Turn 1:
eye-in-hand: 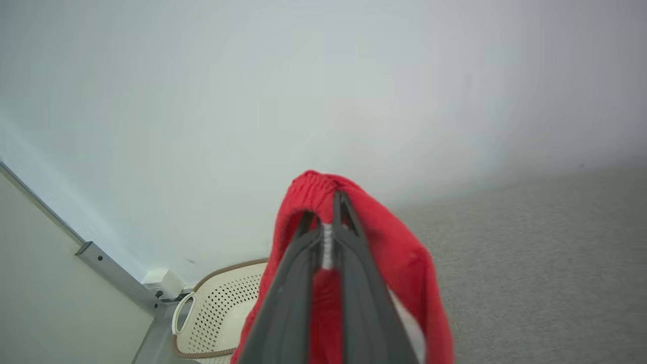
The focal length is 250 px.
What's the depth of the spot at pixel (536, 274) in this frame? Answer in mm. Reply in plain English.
The spot at pixel (536, 274) sits about 223 millimeters away.
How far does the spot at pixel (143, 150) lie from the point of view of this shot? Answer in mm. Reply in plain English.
I'd say 444 millimeters.
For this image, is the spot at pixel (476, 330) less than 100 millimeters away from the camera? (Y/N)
N.
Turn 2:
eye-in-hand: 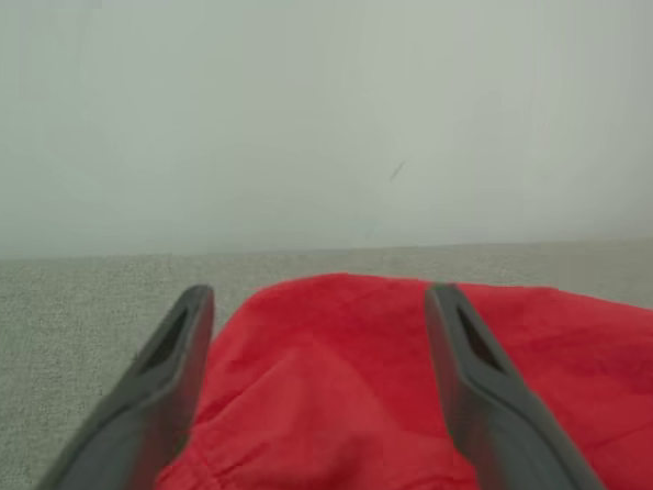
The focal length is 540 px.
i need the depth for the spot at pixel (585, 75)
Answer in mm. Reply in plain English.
Approximately 526 millimeters.
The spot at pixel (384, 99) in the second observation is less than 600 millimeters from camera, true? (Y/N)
Y.
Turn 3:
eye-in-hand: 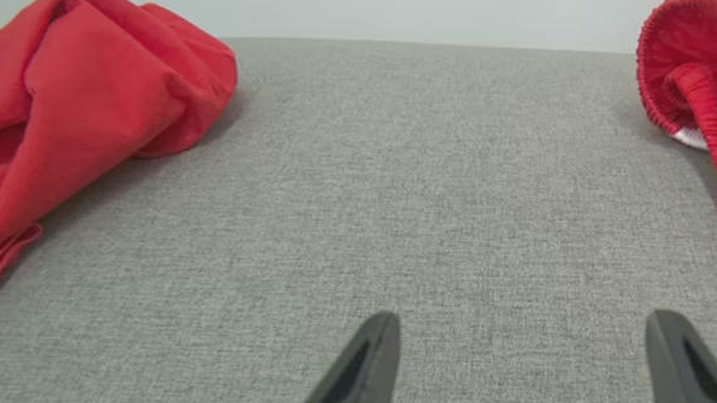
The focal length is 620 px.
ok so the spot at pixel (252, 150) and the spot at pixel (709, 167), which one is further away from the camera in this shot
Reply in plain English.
My answer is the spot at pixel (252, 150).
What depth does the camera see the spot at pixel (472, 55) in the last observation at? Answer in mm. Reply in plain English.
Estimated at 404 millimeters.
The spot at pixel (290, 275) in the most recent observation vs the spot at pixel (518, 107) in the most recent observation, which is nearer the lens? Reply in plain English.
The spot at pixel (290, 275) in the most recent observation, I think.
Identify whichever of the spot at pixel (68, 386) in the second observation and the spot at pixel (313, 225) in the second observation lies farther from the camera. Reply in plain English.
The spot at pixel (313, 225) in the second observation is further.
